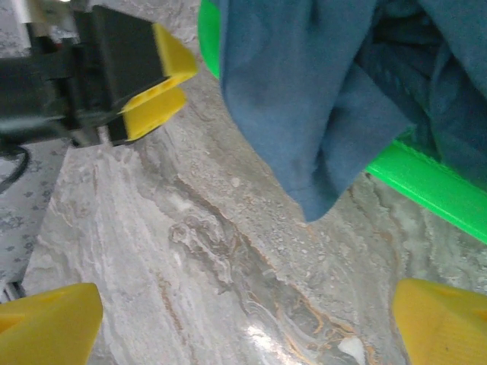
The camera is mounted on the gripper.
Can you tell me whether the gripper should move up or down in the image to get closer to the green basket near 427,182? Up.
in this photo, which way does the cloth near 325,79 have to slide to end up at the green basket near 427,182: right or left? Right.
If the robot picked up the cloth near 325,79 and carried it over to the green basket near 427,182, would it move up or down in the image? Down.
